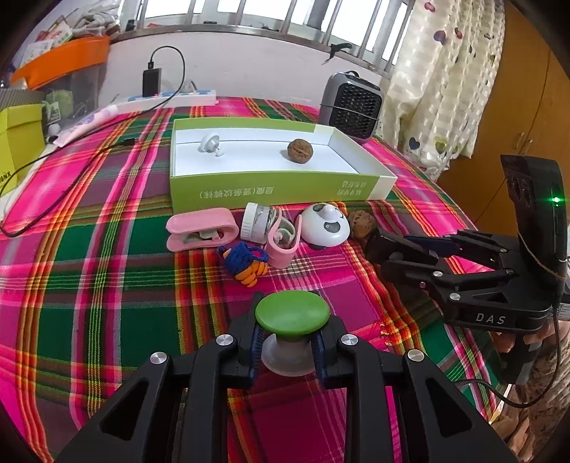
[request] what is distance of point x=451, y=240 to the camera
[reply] 16.0 cm
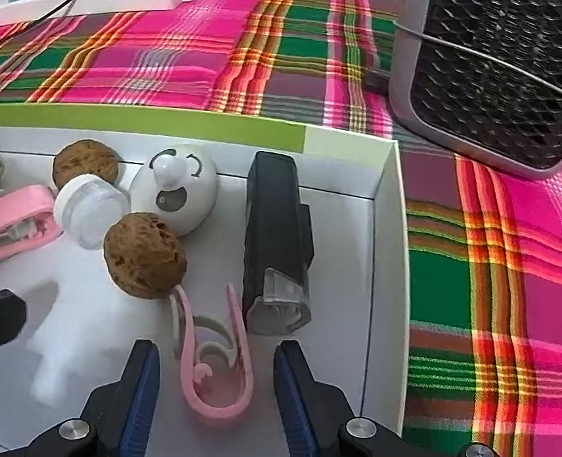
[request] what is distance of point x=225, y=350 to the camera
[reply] 11.8 cm
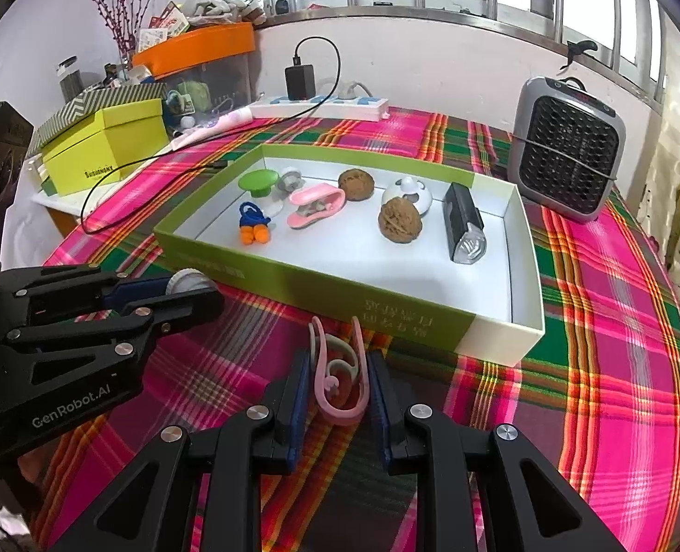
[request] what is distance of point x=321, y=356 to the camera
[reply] 10.9 cm
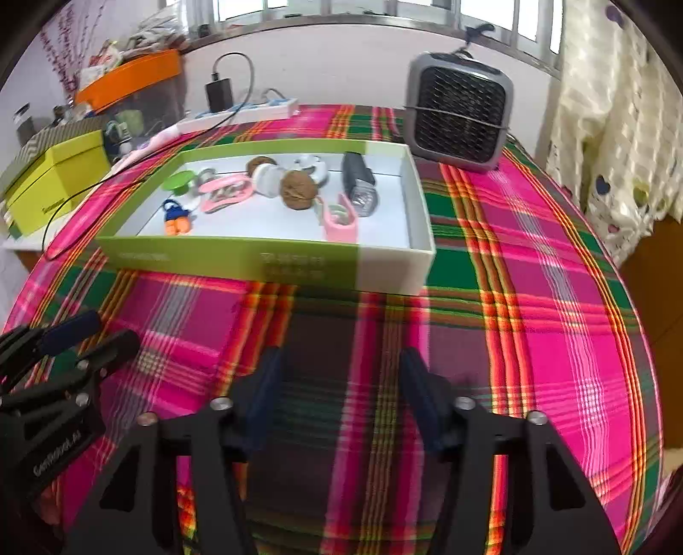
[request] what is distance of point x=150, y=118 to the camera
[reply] 38.7 cm
